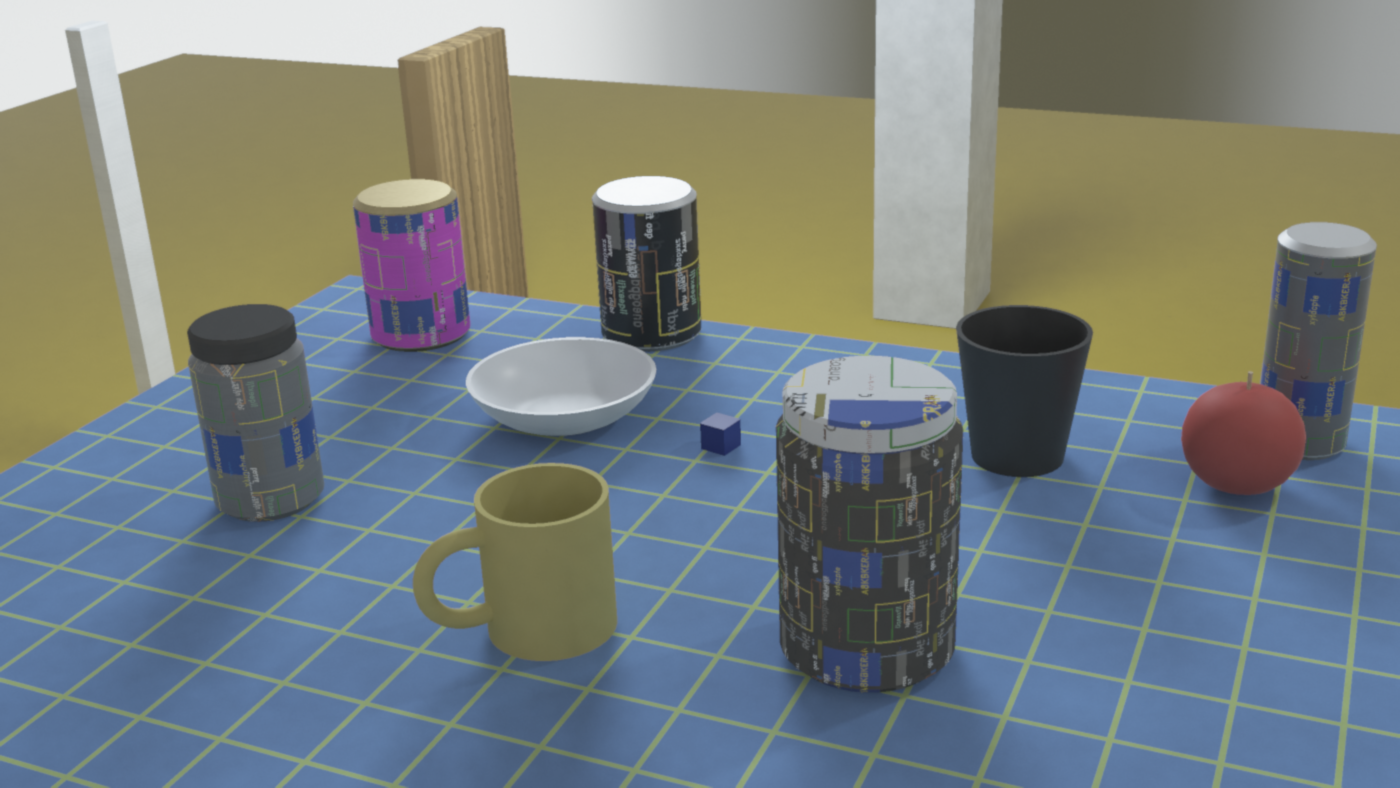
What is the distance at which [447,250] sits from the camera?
3.683 feet

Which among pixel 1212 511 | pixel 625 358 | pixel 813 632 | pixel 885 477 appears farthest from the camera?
pixel 625 358

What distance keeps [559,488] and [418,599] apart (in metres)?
0.094

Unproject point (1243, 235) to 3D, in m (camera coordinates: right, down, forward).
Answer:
(1.393, -0.406, 4.021)

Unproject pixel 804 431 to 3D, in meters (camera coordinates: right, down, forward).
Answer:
(0.046, 0.017, 0.698)

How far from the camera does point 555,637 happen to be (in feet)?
2.525

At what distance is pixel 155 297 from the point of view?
295.9 centimetres

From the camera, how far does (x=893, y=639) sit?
2.370 ft

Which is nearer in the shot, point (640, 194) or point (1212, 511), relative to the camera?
point (1212, 511)

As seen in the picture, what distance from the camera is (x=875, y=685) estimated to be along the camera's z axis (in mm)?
732

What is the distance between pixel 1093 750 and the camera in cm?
69.5

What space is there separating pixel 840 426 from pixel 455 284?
0.520m

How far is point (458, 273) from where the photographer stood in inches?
44.84

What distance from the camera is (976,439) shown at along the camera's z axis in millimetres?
938

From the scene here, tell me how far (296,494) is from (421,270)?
0.252m

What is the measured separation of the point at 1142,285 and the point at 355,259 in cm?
199.1

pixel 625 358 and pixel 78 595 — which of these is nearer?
pixel 78 595
